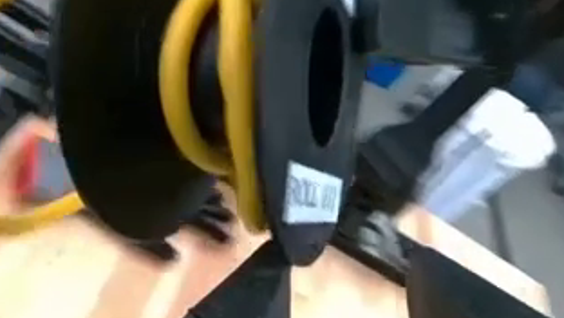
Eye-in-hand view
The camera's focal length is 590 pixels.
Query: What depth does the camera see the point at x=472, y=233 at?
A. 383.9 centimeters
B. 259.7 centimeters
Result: B. 259.7 centimeters
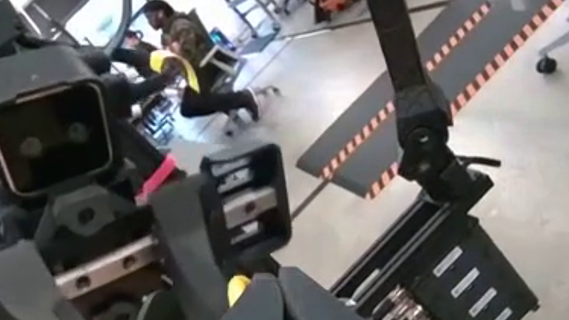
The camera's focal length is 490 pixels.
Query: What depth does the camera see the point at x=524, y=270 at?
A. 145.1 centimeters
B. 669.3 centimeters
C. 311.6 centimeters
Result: A. 145.1 centimeters
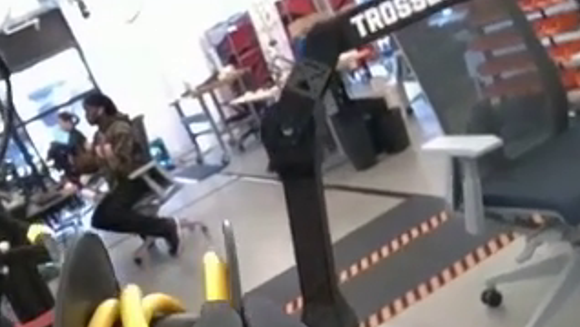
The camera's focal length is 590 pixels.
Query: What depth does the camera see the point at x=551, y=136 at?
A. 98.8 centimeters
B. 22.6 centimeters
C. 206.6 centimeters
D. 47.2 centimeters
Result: C. 206.6 centimeters
